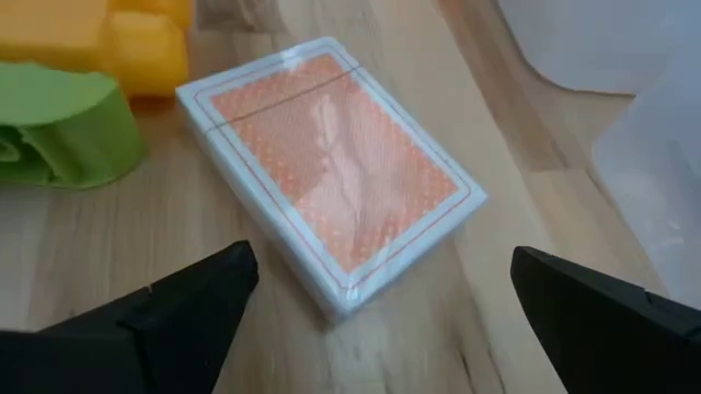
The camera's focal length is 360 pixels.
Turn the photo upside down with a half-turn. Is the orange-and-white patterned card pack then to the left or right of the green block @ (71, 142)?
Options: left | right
left
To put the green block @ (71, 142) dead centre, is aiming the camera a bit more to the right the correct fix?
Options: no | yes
no
